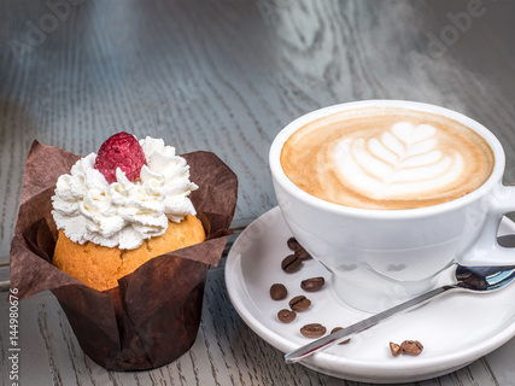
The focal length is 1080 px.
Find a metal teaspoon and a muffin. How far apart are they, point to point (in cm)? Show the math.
Metal teaspoon: at (463, 284), depth ≈ 53.3 cm
Muffin: at (123, 210), depth ≈ 48.8 cm
Difference across the image ≈ 16.4 cm
Depth difference = 53.3 - 48.8 = 4.5 cm
Straight-line distance = sqrt(difference across the image^2 + depth difference^2) = sqrt(16.4^2 + 4.5^2) = 17.0 cm
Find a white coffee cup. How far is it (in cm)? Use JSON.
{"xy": [411, 235], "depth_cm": 47.7}
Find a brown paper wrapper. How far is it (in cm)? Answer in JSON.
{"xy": [141, 293], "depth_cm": 48.2}
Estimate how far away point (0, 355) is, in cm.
51.6
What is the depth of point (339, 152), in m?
0.533
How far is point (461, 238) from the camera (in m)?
0.492
